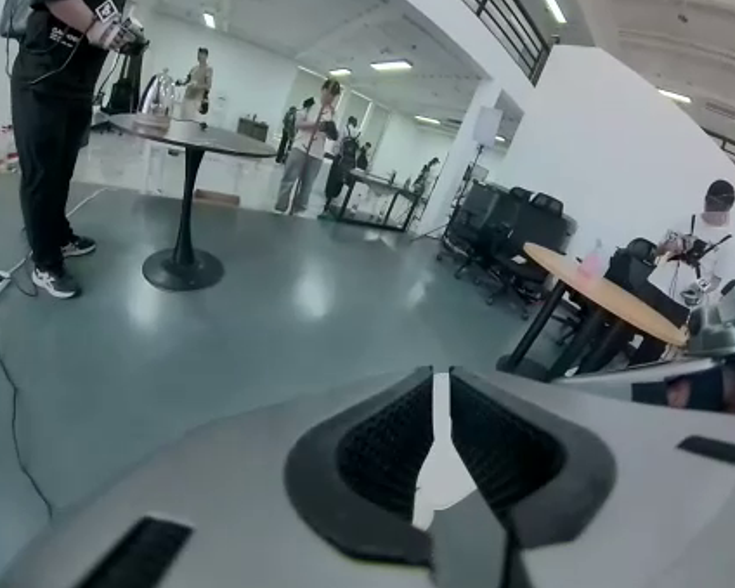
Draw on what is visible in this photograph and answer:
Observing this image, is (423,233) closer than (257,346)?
No

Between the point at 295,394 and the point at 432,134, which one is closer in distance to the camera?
the point at 295,394

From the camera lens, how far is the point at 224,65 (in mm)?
4515

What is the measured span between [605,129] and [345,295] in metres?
3.413

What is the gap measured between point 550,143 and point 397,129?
411.3 centimetres

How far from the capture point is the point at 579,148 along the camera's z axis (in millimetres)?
2137

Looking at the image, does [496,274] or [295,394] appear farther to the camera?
[496,274]

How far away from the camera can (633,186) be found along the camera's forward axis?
5.631 ft

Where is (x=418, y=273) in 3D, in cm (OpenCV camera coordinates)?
(44.2, -17.8, 226.8)

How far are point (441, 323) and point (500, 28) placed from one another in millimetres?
3611

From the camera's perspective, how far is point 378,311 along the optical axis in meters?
1.614

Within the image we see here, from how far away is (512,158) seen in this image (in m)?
2.932

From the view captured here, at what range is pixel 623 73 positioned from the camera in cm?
145.4

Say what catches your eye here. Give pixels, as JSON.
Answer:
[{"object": "round table", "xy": [193, 141]}]

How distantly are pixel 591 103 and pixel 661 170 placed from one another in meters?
1.257

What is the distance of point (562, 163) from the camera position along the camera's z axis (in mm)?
2342

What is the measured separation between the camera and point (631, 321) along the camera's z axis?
0.627 metres

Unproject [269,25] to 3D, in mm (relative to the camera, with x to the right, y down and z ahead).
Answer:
(-2170, -4683, 3347)
